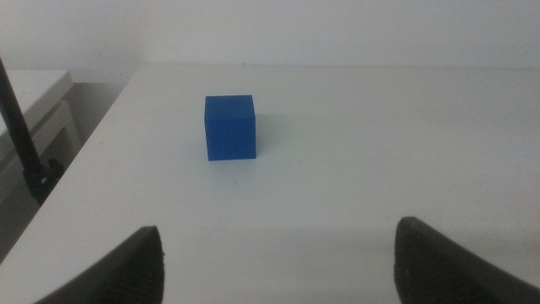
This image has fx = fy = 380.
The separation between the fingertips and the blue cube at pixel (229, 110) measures 28.0 centimetres.
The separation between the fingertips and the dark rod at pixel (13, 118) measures 42.2 centimetres.
